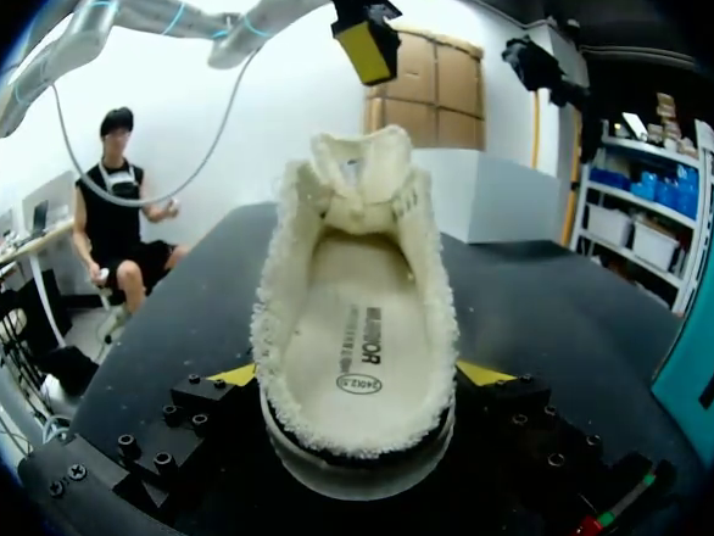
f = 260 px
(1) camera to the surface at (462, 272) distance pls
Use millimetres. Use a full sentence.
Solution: The depth of the surface at (462, 272) is 265 millimetres.
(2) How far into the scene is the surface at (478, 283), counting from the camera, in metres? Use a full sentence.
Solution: Measured from the camera, the surface at (478, 283) is 0.240 metres away.
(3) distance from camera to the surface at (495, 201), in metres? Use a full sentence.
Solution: The surface at (495, 201) is at a depth of 0.357 metres.
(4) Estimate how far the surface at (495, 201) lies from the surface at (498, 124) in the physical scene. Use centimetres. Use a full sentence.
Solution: The distance separating the surface at (498, 124) and the surface at (495, 201) is roughly 171.9 centimetres.
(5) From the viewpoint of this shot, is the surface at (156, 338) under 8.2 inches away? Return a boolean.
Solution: True
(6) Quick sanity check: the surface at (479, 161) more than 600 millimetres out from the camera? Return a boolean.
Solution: False
